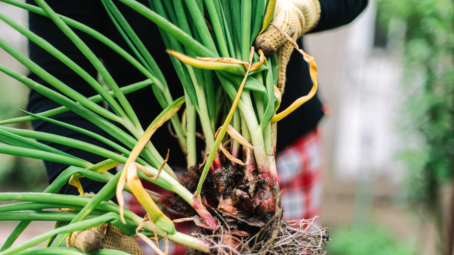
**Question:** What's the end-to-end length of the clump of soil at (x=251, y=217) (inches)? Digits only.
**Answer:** 8.6

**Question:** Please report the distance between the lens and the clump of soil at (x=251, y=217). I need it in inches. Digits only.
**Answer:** 18.5

